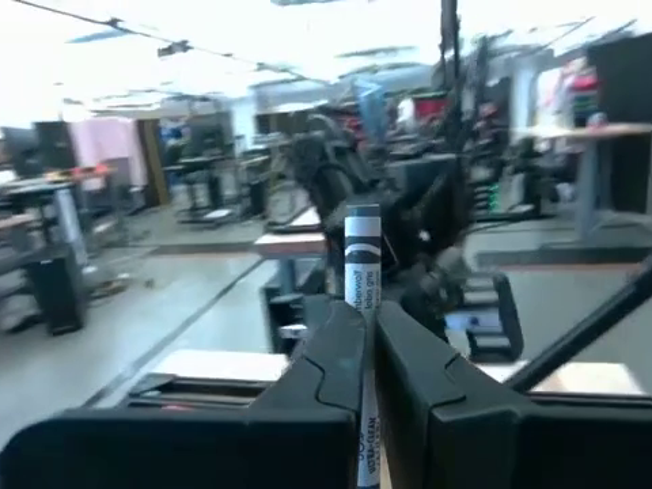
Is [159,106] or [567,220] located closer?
[567,220]

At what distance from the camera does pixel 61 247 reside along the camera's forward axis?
11.245 feet

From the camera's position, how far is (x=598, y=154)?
3.964 meters

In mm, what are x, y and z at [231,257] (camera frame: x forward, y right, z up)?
(4824, -1031, -141)

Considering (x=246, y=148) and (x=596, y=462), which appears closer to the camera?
(x=596, y=462)

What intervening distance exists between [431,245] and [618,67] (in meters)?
4.445

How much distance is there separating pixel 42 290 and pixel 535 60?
4738 mm

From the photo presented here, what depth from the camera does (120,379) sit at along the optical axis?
2565 millimetres

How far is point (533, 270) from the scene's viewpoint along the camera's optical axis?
3.371 metres

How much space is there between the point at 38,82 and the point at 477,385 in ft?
18.444

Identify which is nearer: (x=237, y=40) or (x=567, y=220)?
(x=567, y=220)

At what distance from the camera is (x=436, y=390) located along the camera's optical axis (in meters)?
0.063

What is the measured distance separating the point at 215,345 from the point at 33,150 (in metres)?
2.750

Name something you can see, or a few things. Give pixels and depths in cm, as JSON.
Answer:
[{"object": "grey crayon", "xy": [360, 294], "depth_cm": 10.2}]

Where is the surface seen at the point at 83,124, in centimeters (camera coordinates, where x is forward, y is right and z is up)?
(493.0, -272.3, 135.1)

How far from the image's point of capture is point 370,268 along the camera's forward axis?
0.339ft

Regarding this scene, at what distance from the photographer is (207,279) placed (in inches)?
164.44

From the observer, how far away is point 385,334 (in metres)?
0.084
